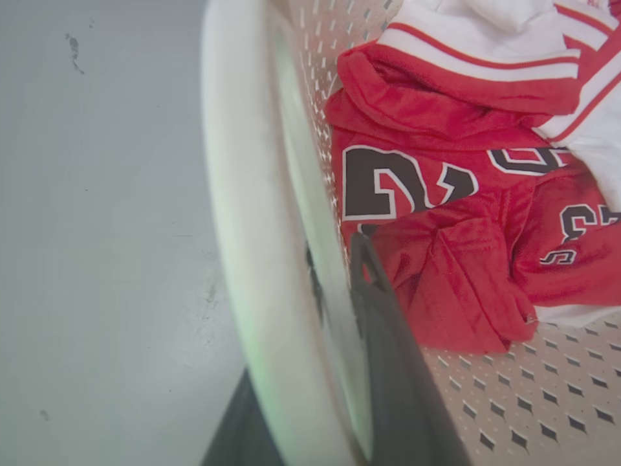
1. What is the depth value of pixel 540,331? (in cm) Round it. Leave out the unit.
19
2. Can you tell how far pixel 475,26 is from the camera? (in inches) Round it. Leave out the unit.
7
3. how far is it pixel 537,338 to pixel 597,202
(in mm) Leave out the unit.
92
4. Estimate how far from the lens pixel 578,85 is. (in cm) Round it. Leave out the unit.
16
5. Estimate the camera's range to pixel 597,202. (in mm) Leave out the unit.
170
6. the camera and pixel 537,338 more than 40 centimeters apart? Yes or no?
no
